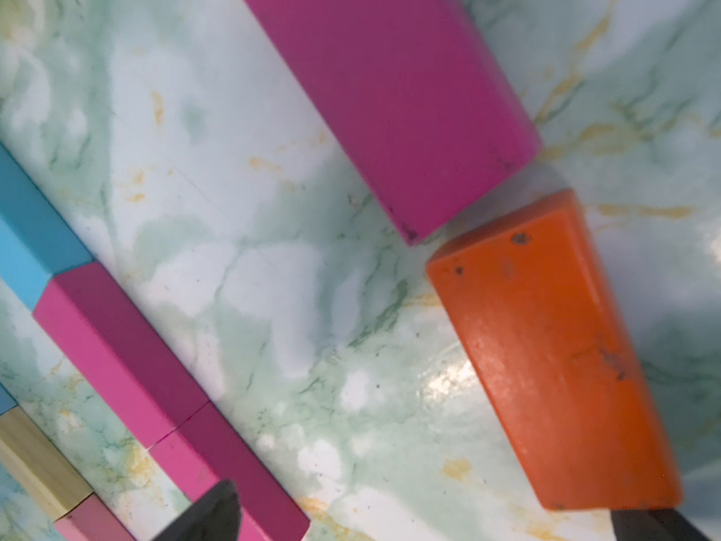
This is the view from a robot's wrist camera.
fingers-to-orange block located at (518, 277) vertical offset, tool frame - Up by 6 centimeters
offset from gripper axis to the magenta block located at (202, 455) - Left by 7 centimeters, down by 2 centimeters
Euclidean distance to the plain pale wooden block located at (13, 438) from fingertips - 24 centimeters
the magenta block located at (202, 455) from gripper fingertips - 8 centimeters
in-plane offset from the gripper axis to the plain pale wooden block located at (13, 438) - Left by 21 centimeters, down by 7 centimeters
